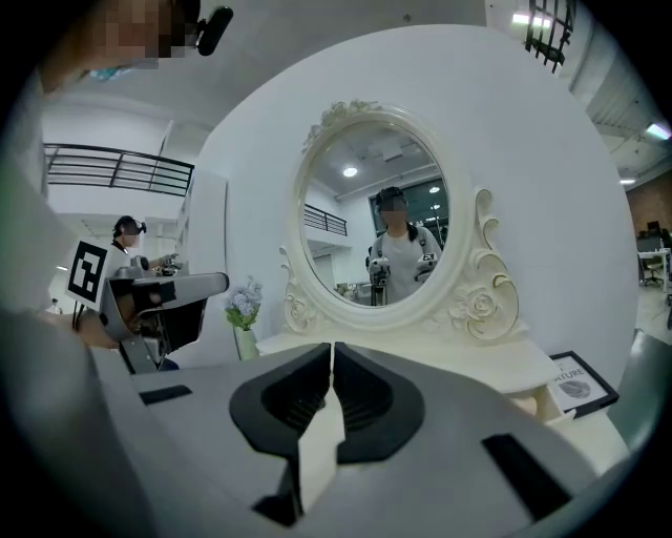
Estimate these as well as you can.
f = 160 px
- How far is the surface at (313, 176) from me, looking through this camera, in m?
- 0.528 m
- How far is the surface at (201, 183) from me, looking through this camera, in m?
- 0.842 m
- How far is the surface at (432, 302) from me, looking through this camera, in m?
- 0.300 m
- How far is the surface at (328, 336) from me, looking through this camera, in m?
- 0.462 m
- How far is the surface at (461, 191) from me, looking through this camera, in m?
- 0.266 m
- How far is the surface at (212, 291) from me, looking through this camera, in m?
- 0.147 m
